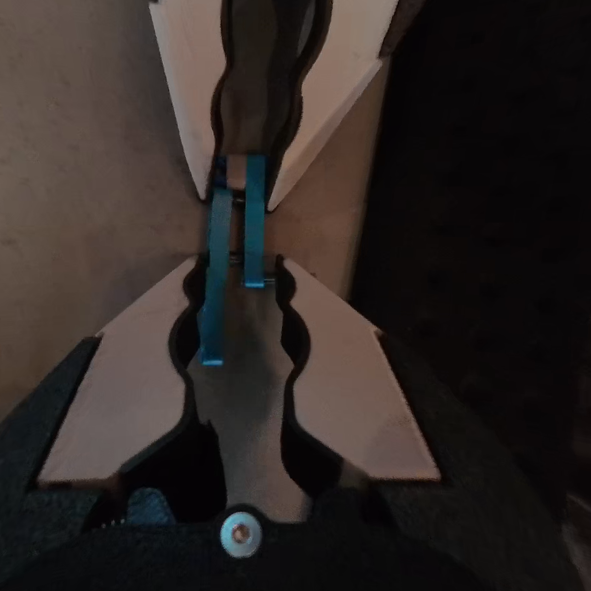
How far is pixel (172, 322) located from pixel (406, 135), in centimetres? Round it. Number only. 13
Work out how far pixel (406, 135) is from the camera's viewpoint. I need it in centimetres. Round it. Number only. 17
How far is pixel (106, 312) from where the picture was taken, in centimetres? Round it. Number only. 14
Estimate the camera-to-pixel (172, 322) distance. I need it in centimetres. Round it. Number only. 9
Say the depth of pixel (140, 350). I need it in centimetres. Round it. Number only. 8
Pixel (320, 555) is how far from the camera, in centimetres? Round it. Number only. 5
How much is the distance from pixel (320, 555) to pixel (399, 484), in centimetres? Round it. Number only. 2
